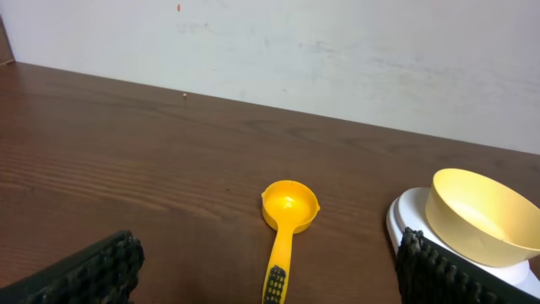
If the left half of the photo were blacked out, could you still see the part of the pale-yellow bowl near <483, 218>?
Yes

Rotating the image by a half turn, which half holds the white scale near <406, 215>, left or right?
Left

